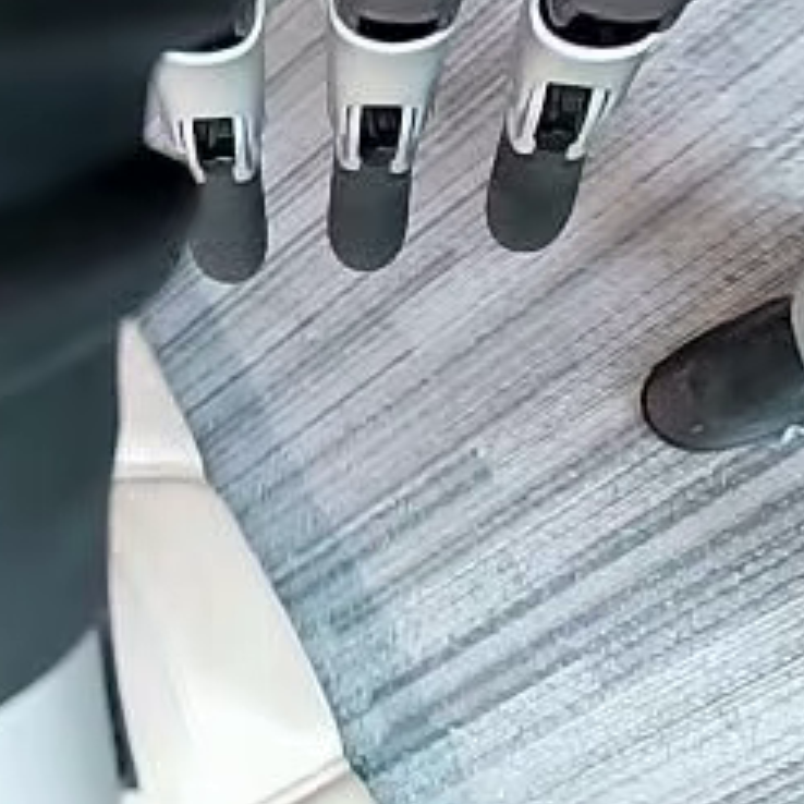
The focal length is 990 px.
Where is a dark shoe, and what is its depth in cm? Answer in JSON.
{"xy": [733, 380], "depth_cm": 52.2}
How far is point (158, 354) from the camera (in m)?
0.715
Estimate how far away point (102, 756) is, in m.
0.072
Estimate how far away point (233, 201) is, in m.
0.158
